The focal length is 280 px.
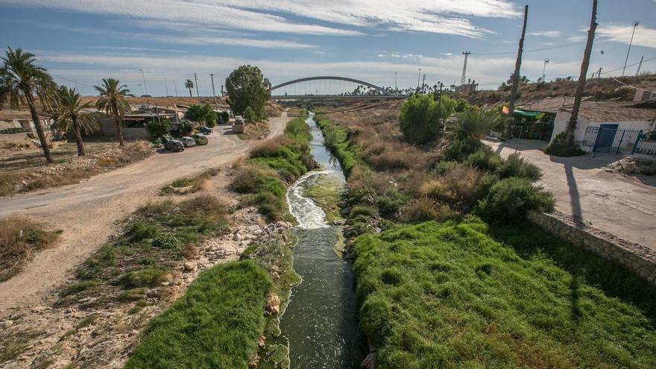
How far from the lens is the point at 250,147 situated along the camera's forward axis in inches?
1714

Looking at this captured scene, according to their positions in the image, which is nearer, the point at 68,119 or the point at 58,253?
the point at 58,253

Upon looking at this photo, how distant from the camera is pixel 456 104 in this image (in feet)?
139

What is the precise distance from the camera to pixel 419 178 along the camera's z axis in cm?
2444

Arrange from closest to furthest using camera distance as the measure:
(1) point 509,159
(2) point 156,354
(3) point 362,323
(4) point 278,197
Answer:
1. (2) point 156,354
2. (3) point 362,323
3. (1) point 509,159
4. (4) point 278,197

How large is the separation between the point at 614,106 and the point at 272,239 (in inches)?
1444

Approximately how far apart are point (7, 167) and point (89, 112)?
1704 centimetres

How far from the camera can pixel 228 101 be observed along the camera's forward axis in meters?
68.6

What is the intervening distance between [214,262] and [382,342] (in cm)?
965

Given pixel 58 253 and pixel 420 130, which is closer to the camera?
pixel 58 253

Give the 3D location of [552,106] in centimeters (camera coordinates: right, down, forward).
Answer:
(2927, -1010, 3619)

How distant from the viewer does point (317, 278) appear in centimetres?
1505

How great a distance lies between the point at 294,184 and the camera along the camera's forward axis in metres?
30.4

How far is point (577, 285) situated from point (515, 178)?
8.08 metres

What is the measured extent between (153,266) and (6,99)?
25.8 meters

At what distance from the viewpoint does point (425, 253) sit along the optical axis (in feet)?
48.0

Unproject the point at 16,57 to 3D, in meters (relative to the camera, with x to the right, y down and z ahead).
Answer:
(-27.58, -11.27, 24.56)

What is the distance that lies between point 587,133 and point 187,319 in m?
34.0

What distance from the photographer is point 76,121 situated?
3153 cm

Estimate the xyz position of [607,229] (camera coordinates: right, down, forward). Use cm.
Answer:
(1257, 205, 1252)

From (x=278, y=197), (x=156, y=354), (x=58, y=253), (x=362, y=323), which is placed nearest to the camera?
(x=156, y=354)

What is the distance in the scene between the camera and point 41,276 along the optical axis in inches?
512

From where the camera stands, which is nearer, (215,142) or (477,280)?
(477,280)
